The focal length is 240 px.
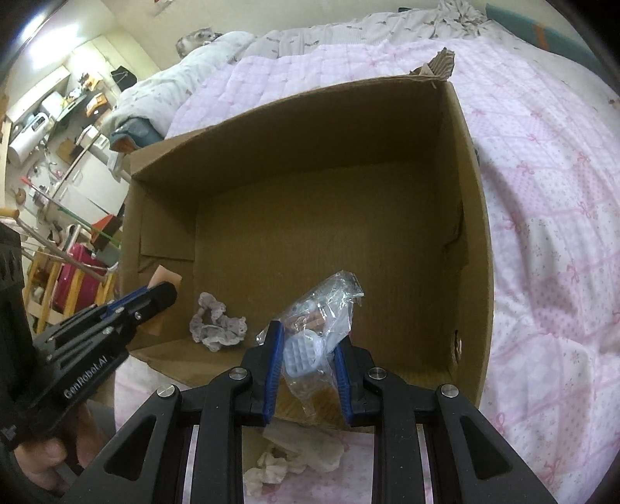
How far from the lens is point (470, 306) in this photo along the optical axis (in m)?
0.103

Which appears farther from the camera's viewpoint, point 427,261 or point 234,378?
point 427,261

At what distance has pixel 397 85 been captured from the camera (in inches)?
3.72

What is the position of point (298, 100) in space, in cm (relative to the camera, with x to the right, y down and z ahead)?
(-0.6, -9.9, 11.5)

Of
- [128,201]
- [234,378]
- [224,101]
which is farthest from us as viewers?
[224,101]

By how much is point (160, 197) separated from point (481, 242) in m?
0.283

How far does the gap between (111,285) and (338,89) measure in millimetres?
1669

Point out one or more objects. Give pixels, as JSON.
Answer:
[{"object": "clear plastic bag", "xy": [329, 306]}]

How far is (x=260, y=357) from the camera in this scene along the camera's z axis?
0.090 m

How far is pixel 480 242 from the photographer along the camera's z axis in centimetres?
8.5

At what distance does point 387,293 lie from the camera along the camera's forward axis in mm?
186

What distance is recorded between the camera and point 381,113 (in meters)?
0.122

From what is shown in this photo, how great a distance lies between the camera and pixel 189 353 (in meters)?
0.202

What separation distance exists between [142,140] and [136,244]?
0.402 meters

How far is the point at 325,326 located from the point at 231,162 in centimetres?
16.4

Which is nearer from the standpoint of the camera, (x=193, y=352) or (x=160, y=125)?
(x=193, y=352)

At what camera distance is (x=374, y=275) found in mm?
192

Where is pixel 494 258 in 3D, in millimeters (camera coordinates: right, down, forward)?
(175, -10, 174)
